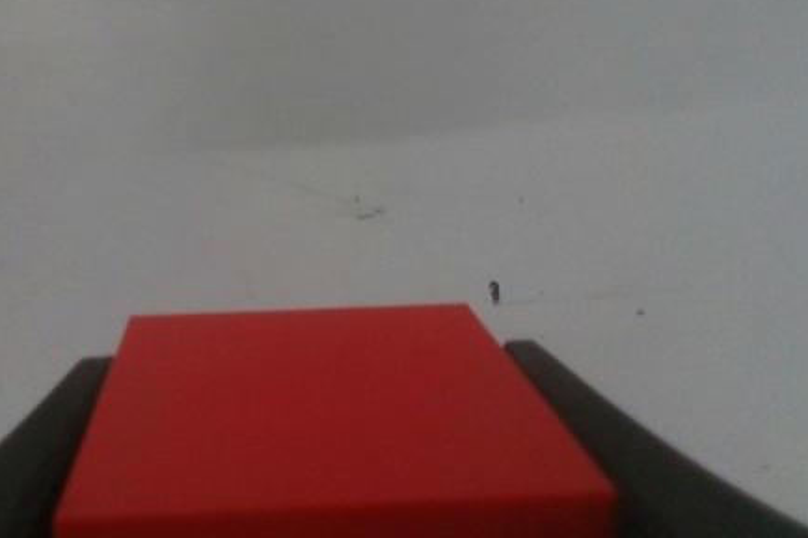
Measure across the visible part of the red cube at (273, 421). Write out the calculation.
Real span ≈ 5.3 cm
Edges: (92, 421), (559, 421)
Span in the image = 559 - 92 = 467 px
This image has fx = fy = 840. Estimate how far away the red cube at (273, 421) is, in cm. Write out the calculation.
Depth = focal length · real span / span in the image = 840 · 5.3 / 467 = 9.5 cm
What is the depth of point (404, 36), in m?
0.171
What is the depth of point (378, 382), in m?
0.113
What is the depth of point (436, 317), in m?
0.139
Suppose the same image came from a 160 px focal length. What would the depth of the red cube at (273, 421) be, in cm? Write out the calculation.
Depth = focal length · real span / span in the image = 160 · 5.3 / 467 = 1.8 cm
